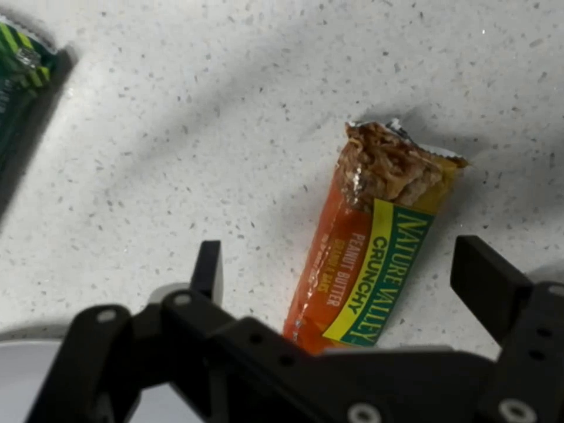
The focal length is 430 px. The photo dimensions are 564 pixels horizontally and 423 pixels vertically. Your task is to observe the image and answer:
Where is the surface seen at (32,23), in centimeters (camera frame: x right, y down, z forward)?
(-10.4, -7.9, 17.3)

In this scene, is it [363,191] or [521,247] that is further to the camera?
[521,247]

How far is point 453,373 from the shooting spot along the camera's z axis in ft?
0.293

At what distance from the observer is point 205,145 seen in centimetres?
18.9

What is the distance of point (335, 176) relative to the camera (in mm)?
179

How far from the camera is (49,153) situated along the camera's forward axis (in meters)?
0.191

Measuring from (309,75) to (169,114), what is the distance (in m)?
0.063

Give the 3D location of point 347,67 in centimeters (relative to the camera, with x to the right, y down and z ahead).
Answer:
(2.7, -5.9, 17.7)

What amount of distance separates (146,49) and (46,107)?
53mm

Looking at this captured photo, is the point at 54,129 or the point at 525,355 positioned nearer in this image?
the point at 525,355

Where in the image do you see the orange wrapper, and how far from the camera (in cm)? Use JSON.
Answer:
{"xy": [361, 247], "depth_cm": 17.6}

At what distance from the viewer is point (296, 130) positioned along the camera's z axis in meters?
0.186

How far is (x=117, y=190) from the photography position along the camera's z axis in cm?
19.6

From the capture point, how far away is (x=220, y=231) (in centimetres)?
20.2

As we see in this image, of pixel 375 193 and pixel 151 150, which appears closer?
pixel 375 193

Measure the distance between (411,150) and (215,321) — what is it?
4.18 inches

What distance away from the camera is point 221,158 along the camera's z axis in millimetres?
191

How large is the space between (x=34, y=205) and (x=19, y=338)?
0.260ft
